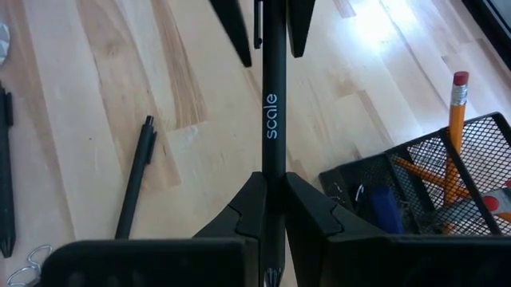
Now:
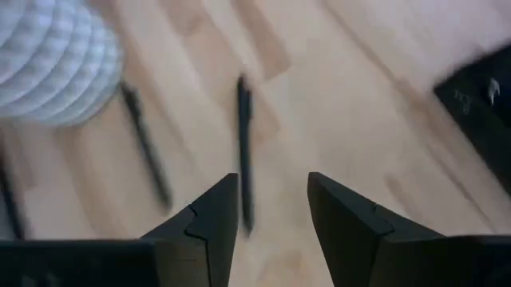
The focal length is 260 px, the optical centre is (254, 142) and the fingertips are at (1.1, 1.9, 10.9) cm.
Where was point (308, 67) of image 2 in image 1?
[221, 126]
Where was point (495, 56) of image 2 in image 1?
[365, 160]
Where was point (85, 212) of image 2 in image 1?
out of view
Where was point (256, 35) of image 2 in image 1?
[179, 80]
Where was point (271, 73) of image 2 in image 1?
[183, 122]
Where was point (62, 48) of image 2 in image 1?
out of view
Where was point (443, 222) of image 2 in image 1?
out of view
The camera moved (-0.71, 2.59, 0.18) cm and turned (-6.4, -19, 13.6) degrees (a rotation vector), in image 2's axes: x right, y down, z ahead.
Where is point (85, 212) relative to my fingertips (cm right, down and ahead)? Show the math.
In image 1: out of view, so can't triangulate
Estimated depth ≈ 25.2 cm
Right of the camera ≈ -16.5 cm
Down from the camera ≈ 6.9 cm
From the fingertips = (right, down, depth) − fingertips = (-16.5, 6.9, 25.2) − (1.1, 1.9, 10.9) = (-17.6, 5.0, 14.3) cm
Between the fingers? no
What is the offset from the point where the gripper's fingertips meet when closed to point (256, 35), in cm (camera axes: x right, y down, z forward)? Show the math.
In image 1: (179, 80)
Lens distortion: small
With the camera's turn undone = (179, 80) rotated by (6.4, 19, -13.6) degrees = (250, 61)
Shift in y = 61 − 35 = 26 px
Pixels from centre = 61 − 142 = -81 px
Depth = (focal length × move down − pixels from centre × move ahead) / shift = (260 × 2.59 − (-81) × 0.18) / 26 = (673.4 − (-14.58)) / 26 = 687.98 / 26 = 26.5 cm
Right of the camera = (x − centre x) × depth / focal length = (256 − 254) × 26.5 / 260 = 0.2 cm
Down from the camera = (y − centre y) × depth / focal length = (35 − 142) × 26.5 / 260 = -10.9 cm
From the fingertips = (right, down, depth) − fingertips = (0.2, -10.9, 26.5) − (1.1, 1.9, 10.9) = (-0.9, -12.8, 15.6) cm
Between the fingers? no
